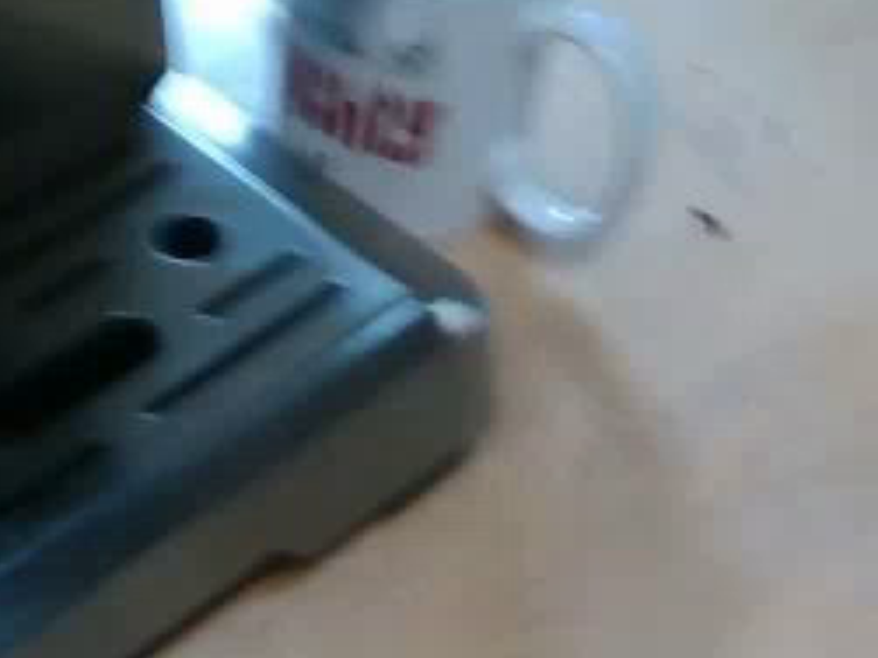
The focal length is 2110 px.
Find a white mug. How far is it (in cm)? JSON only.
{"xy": [425, 8], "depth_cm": 56.7}
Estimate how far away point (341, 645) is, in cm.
52.0
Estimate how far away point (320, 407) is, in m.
0.503
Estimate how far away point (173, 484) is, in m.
0.481
